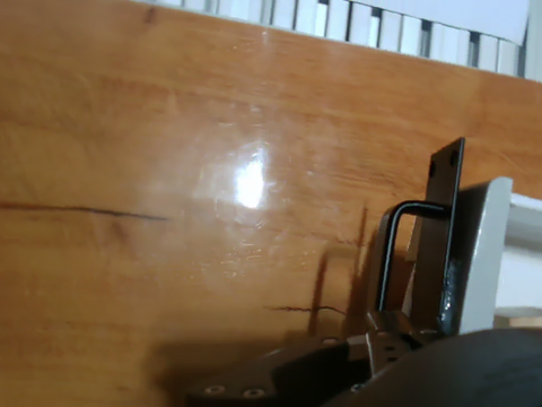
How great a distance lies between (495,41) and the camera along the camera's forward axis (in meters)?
0.45

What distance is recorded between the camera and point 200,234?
39.9cm

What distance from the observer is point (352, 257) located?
41.1cm

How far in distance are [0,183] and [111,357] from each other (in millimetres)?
151

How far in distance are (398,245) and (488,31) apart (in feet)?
0.69

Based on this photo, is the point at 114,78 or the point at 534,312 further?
the point at 114,78

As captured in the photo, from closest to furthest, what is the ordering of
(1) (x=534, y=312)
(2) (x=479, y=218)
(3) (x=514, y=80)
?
(2) (x=479, y=218) → (1) (x=534, y=312) → (3) (x=514, y=80)

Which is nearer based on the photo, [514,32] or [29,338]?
[29,338]

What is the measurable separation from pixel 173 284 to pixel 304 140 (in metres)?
0.15

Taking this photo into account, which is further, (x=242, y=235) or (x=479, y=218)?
(x=242, y=235)

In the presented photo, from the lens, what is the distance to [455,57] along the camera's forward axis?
0.44 m

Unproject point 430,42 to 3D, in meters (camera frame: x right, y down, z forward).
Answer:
(0.139, -0.140, 0.438)

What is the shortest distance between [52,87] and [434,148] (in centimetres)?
30.7

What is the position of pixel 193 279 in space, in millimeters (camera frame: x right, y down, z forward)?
(-59, 58, 395)

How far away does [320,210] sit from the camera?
0.41 metres

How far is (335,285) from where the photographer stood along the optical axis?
40.7 centimetres

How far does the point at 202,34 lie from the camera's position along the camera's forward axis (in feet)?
1.35

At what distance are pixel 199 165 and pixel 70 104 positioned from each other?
0.10 meters

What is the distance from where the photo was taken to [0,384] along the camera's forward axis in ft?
1.23

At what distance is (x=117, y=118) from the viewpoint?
0.40 m

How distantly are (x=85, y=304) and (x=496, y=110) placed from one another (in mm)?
370

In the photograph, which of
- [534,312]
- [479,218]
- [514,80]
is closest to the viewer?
[479,218]

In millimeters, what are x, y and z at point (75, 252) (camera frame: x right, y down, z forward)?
(-144, 36, 388)
